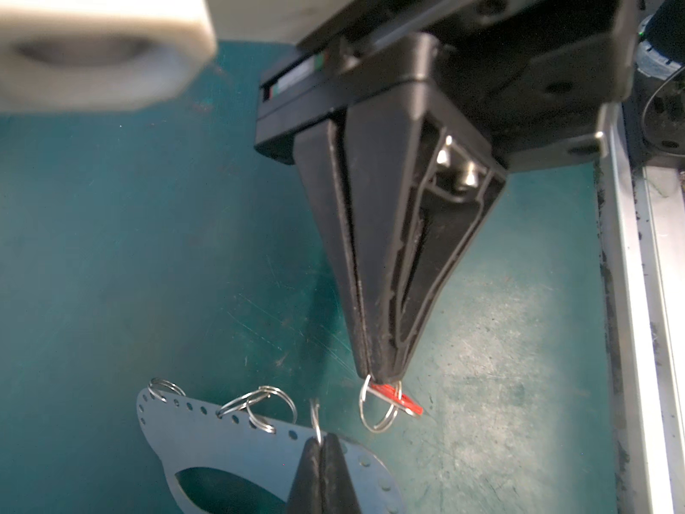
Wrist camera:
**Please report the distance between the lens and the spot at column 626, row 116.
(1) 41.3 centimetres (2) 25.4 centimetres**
2

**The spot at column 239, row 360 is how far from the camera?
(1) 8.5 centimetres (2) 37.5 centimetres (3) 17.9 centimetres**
3

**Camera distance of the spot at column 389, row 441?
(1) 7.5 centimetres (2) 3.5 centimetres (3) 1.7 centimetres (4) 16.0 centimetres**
4

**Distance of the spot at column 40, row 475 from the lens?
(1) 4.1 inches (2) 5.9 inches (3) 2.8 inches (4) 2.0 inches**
2

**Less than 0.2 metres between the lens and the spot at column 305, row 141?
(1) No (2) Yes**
2

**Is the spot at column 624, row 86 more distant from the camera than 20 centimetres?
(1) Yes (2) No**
2

